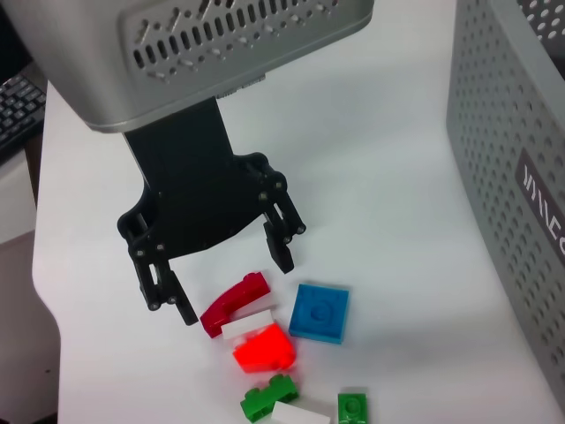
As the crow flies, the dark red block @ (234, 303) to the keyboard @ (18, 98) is 60.2 centimetres.
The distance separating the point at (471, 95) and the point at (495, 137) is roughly 4.0 centimetres.
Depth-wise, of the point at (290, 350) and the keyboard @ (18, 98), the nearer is the point at (290, 350).
